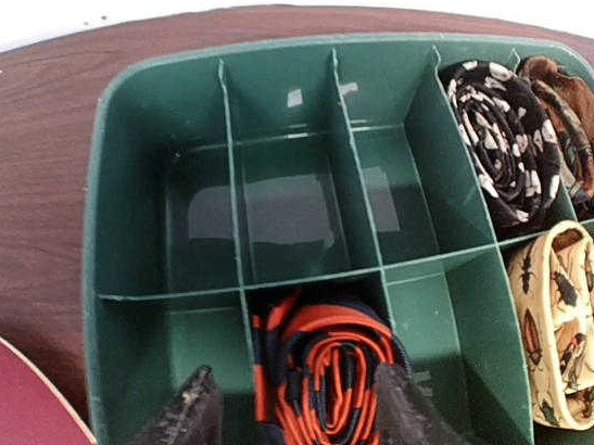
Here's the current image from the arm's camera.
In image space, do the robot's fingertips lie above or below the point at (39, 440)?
Above
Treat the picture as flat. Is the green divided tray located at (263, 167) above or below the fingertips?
Above
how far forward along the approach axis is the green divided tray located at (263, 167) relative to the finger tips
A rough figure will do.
161 millimeters
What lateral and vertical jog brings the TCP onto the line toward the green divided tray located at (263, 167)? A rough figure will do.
Left 24 millimeters; up 2 millimeters
